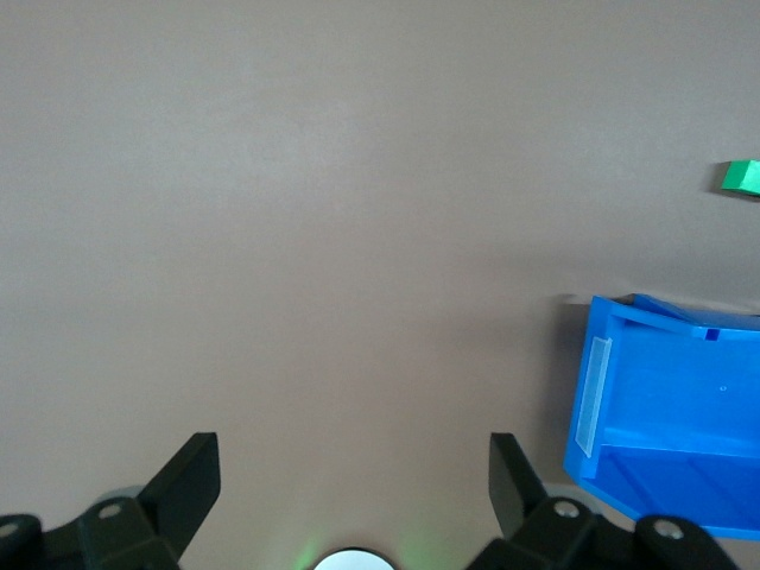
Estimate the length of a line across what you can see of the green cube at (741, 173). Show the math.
Real size ≈ 3.8 cm
Edges: (741, 160), (741, 191)
Size in pixels = 191 - 160 = 31 px
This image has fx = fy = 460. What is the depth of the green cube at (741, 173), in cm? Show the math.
Distance from the camera = focal length × real size / size in pixels = 460 × 3.8 / 31 = 56.4 cm
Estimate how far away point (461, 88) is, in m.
0.569
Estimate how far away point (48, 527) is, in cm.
72.9
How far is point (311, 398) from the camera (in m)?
0.662
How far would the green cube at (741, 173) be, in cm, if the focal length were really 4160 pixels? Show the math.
Distance from the camera = focal length × real size / size in pixels = 4160 × 3.8 / 31 = 509.9 cm
